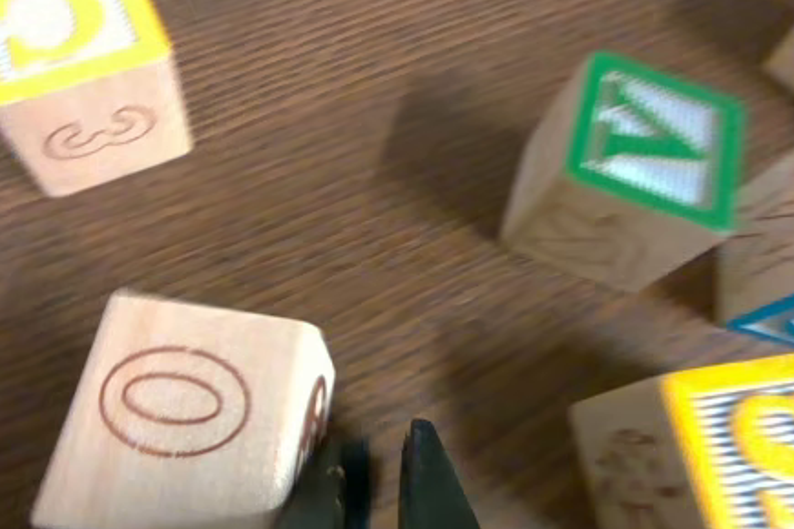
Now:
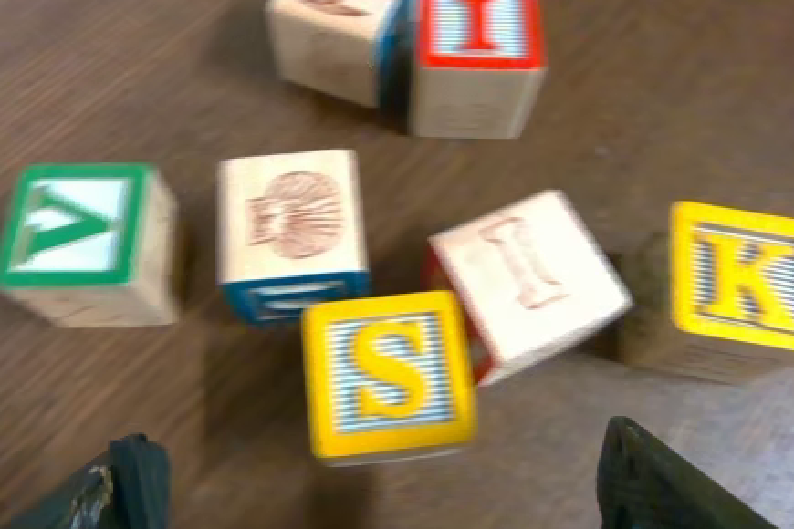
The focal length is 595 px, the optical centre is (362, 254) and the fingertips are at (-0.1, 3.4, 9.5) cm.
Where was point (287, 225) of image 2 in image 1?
out of view
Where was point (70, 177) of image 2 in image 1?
[648, 83]
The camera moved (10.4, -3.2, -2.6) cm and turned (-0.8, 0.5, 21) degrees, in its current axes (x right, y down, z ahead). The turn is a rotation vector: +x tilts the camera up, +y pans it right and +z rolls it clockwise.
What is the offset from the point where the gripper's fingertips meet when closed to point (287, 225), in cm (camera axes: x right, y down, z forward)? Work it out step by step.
Same point in image 1: out of view, so can't triangulate
Estimated depth ≈ 12.8 cm
Right of the camera = (x - centre x) · depth / focal length = (287 - 362) · 12.8 / 595 = -1.6 cm
Down from the camera = (y - centre y) · depth / focal length = (225 - 254) · 12.8 / 595 = -0.6 cm
Offset = (right, down, depth) - fingertips = (-1.6, -0.6, 12.8) - (-0.1, 3.4, 9.5) = (-1.5, -4.0, 3.3) cm
Would closing now pinch that exact spot? no
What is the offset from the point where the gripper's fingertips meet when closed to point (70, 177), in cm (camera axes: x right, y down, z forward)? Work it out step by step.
Same point in image 1: (648, 83)
Lens distortion: small
Without the rotation = (648, 83) rotated by (0.8, -0.5, -21) degrees = (561, -16)
Shift in x = 561 - 70 = 491 px
Pixels from centre = 561 - 362 = 199 px
Depth = (focal length · move right - pixels from centre · move ahead) / shift = (595 · 10.4 - 199 · (-2.6)) / 491 = (6188 - (-517.4)) / 491 = 6705.4 / 491 = 13.7 cm
Right of the camera = (x - centre x) · depth / focal length = (70 - 362) · 13.7 / 595 = -6.7 cm
Down from the camera = (y - centre y) · depth / focal length = (177 - 254) · 13.7 / 595 = -1.8 cm
Offset = (right, down, depth) - fingertips = (-6.7, -1.8, 13.7) - (-0.1, 3.4, 9.5) = (-6.6, -5.2, 4.2) cm
Would closing now pinch that exact spot? no
